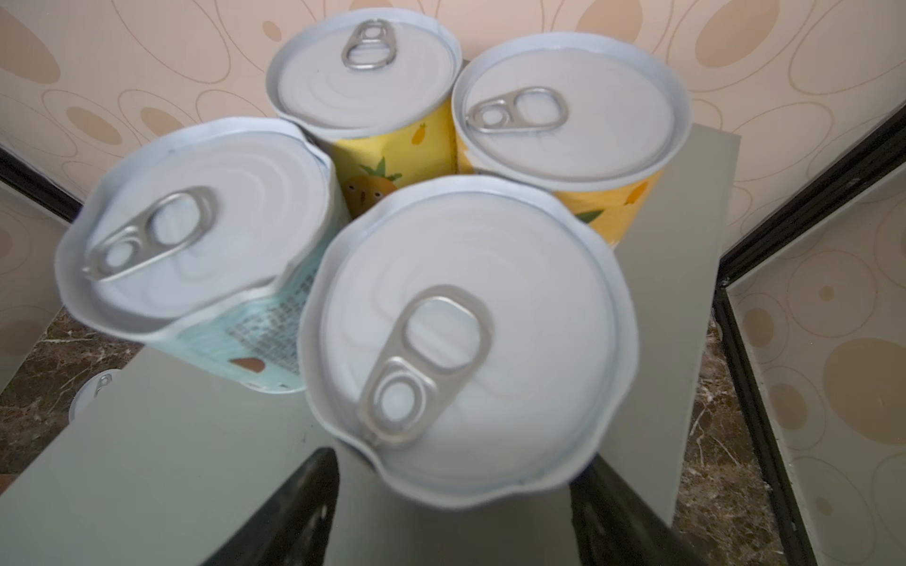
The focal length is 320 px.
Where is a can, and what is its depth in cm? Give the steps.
Pixel: (360, 79)
Edge pixels: (307, 132), (461, 64)
Size in the image = sqrt((461 - 307)^2 + (132 - 64)^2) = 168 px
Physical size ≈ 6.1 cm
Distance from the camera = focal length * physical size / size in the image = 320 * 6.1 / 168 = 11.6 cm
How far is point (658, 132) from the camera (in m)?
0.095
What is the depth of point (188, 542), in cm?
10.6
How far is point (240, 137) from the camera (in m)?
0.108
